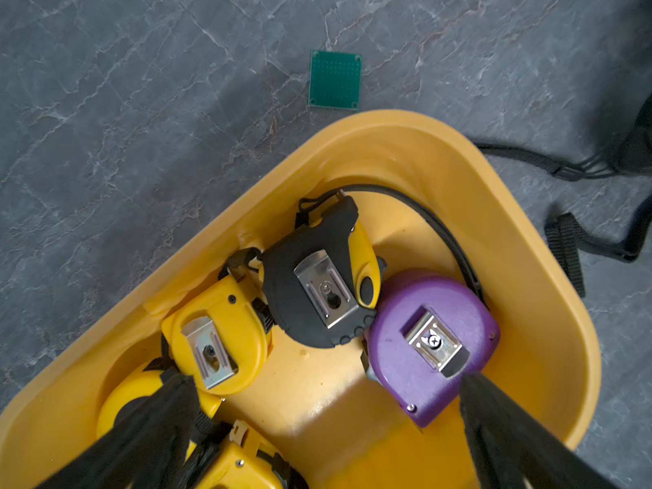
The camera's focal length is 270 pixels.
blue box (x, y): blue box not visible
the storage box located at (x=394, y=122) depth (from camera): 10 centimeters
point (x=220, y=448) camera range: 16 centimeters
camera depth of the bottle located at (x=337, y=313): not in the image
